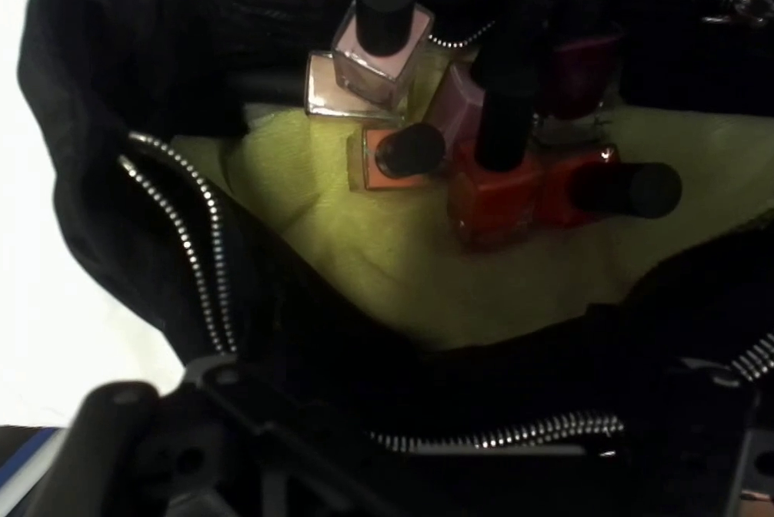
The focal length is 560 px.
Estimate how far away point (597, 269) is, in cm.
23.0
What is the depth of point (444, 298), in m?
0.247
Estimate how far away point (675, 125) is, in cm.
22.0
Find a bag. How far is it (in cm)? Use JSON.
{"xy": [143, 30], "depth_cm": 17.1}
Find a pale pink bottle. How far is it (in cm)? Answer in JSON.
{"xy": [386, 26], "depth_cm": 16.2}
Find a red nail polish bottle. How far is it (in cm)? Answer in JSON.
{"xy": [598, 186], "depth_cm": 19.0}
